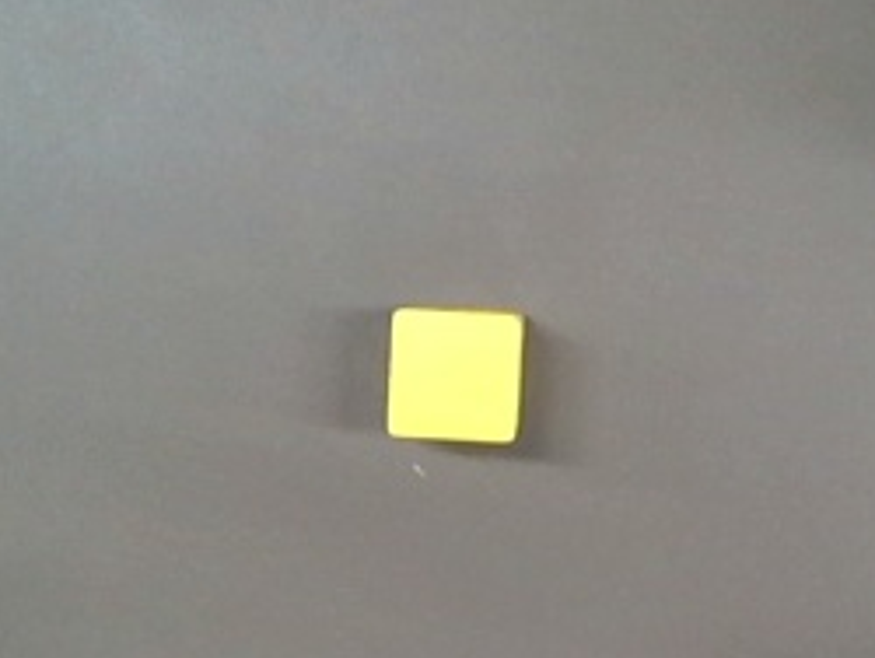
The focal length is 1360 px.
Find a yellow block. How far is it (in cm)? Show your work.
Position in the image: (456, 362)
Edges: (389, 372), (518, 379)
Span in pixels = sqrt((518 - 389)^2 + (379 - 372)^2) = 129 px
Physical span: about 5.0 cm
Depth = focal length * physical span / span in pixels = 1360 * 5.0 / 129 = 52.7 cm
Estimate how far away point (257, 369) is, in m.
0.568
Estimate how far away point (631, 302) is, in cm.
56.3
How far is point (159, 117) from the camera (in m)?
0.557
